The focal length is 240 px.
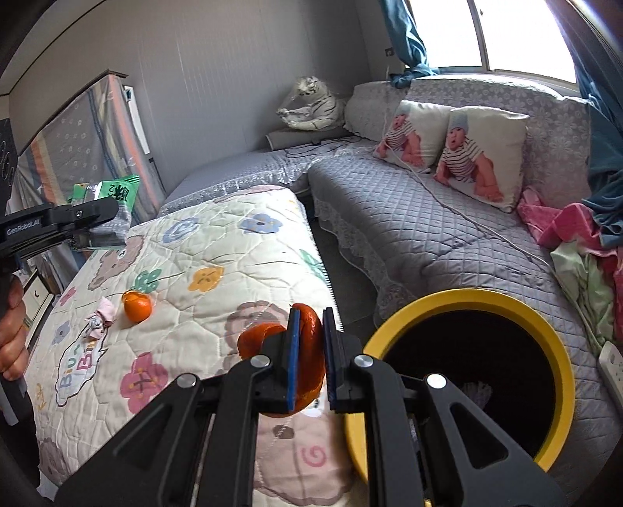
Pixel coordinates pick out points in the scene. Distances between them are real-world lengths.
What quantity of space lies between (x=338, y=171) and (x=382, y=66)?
1.579 meters

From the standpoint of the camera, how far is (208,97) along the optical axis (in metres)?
1.675

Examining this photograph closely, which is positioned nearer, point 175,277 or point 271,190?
point 175,277

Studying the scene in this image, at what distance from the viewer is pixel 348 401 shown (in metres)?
0.066

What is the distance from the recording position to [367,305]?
937mm

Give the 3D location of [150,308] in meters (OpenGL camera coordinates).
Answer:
(-0.250, -0.085, -0.304)

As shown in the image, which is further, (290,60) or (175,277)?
(290,60)

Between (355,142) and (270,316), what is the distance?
5.530 ft

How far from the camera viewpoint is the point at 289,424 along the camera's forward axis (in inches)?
6.48

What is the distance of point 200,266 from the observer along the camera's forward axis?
363 mm

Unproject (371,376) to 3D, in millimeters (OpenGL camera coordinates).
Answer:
(20, -41, -70)

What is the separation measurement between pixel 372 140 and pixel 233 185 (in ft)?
3.475

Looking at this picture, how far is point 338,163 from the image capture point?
1151 mm

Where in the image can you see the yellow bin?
(553, 343)

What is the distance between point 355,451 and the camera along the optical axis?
0.147 meters

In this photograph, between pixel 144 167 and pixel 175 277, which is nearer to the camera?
pixel 175 277

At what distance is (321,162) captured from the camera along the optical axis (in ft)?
4.011

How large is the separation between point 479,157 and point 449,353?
720mm
